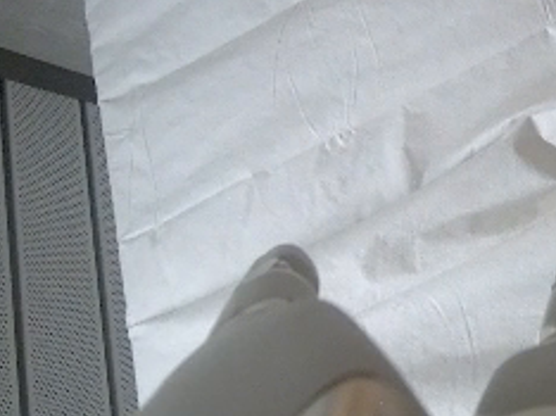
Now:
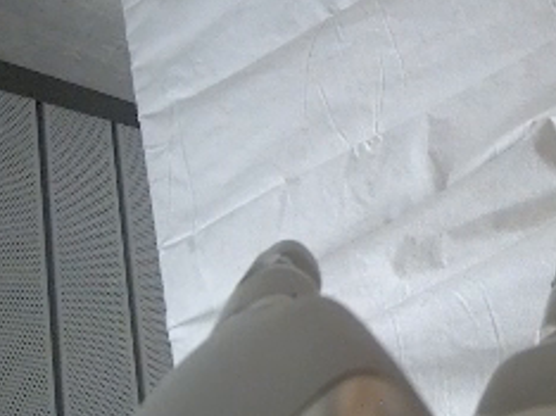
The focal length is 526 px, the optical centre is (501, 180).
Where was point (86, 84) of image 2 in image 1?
[53, 61]
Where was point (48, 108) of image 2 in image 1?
[12, 86]
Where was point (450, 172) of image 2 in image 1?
[425, 170]
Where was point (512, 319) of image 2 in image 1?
[487, 326]
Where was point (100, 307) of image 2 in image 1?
[68, 294]
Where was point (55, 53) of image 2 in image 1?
[17, 28]
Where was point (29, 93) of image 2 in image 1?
out of view
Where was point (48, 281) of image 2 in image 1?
[11, 267]
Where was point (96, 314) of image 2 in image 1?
[63, 301]
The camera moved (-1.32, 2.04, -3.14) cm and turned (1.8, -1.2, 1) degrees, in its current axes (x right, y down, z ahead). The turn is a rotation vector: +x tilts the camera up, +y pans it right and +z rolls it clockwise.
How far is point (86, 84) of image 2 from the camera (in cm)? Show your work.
Match in image 1: (53, 61)
Lens distortion: small, but non-square pixels can throw off triangulation
Estimated depth ~ 149.6 cm
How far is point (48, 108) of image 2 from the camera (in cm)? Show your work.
Match in image 1: (12, 86)
Lens distortion: small, but non-square pixels can throw off triangulation
Estimated depth ~ 139.1 cm
